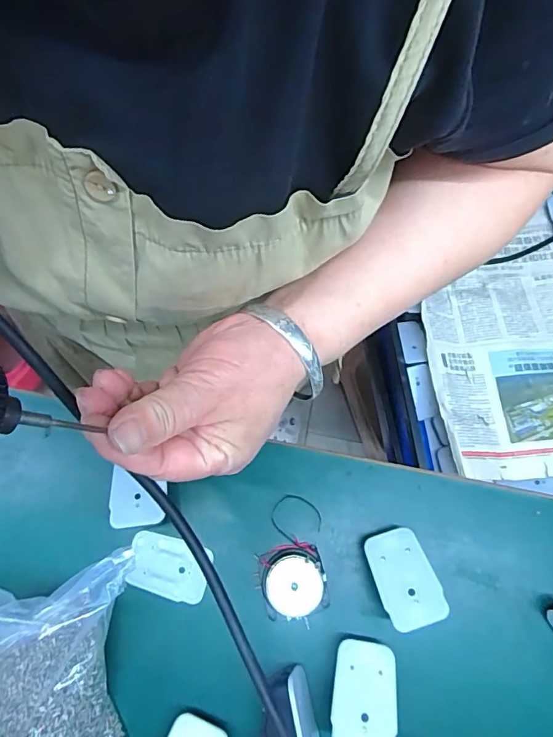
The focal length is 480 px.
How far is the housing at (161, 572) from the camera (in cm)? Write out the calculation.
Edges: (131, 567), (207, 585)
True span ≈ 6.5 cm
Span in the image = sqrt((207 - 131)^2 + (585 - 567)^2) = 78 px
Distance from the camera = focal length * true span / span in the image = 480 * 6.5 / 78 = 40.0 cm
